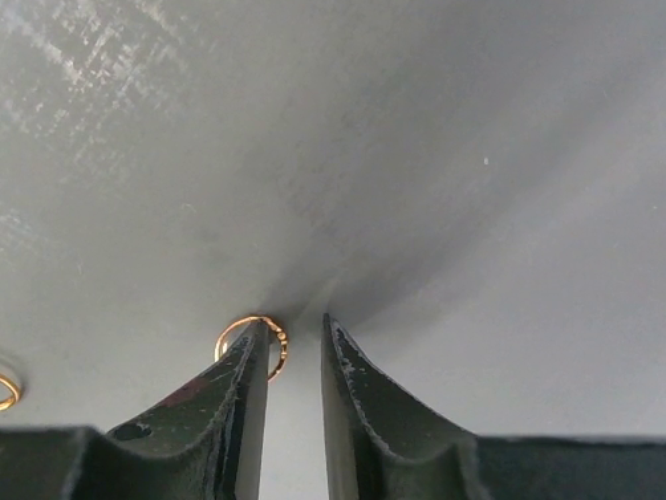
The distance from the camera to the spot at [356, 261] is 0.14 metres.
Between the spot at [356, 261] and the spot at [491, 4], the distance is 0.07 metres.
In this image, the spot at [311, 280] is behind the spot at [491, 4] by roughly 0.03 metres.
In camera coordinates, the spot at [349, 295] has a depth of 0.15 metres.
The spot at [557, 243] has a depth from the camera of 0.14 metres.
